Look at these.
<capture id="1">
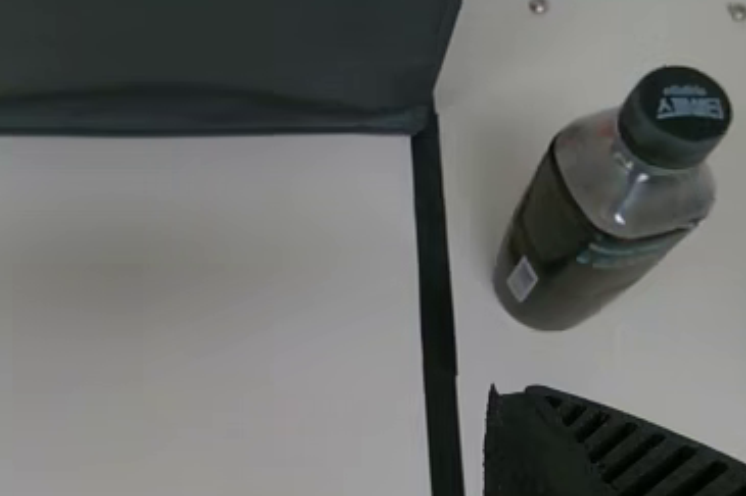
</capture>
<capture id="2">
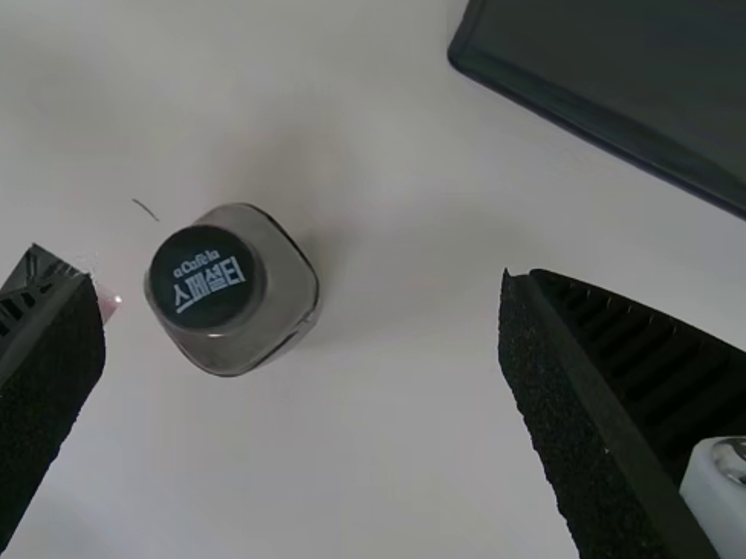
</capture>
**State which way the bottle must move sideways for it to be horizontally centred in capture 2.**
right

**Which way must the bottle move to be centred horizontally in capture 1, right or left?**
left

